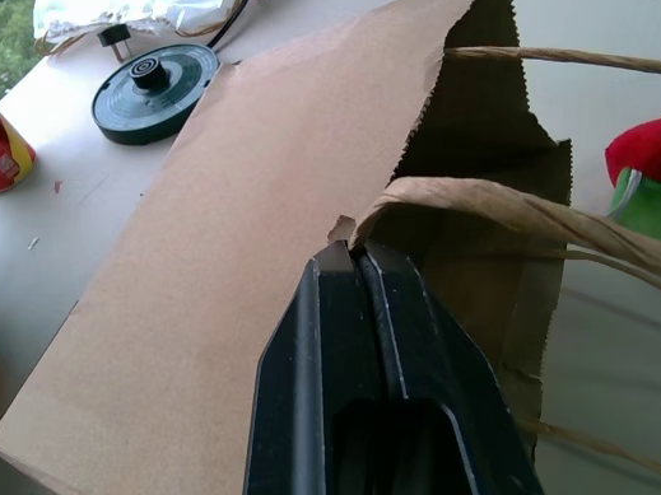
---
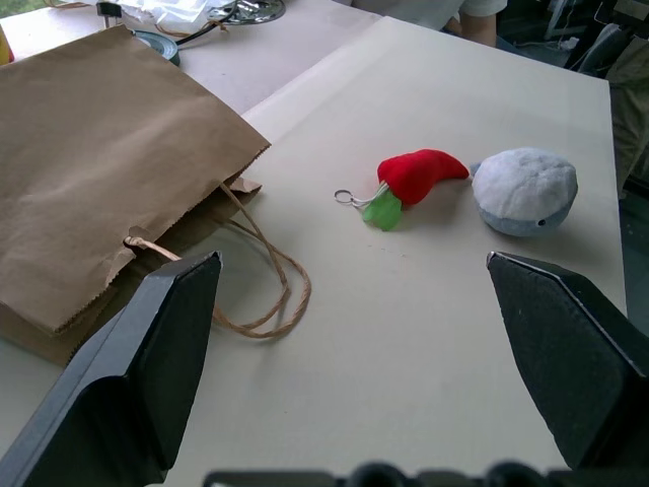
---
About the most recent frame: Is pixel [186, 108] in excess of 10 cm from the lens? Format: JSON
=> {"answer": true}
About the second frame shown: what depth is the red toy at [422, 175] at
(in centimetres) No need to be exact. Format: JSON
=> {"answer_cm": 32}
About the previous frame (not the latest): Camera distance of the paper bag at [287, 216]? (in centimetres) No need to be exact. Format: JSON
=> {"answer_cm": 14}
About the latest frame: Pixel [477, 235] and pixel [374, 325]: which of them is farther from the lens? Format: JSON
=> {"answer": "pixel [477, 235]"}
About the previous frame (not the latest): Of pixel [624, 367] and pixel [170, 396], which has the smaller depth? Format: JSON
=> {"answer": "pixel [170, 396]"}
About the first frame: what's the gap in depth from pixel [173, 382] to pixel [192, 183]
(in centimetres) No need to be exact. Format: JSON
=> {"answer_cm": 6}
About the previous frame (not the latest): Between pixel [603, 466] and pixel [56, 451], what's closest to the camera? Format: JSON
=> {"answer": "pixel [56, 451]"}
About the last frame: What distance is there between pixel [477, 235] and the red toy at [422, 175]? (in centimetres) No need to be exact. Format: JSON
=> {"answer_cm": 7}
